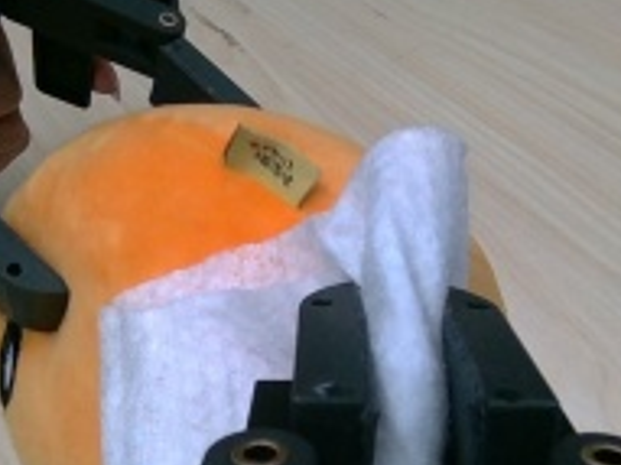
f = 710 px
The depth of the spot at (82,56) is 21.4 centimetres.
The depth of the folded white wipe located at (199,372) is 10.1 centimetres.
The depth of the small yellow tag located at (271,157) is 13.7 centimetres.
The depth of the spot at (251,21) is 41.8 centimetres.
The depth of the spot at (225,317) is 10.9 centimetres.
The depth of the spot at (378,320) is 9.5 centimetres.
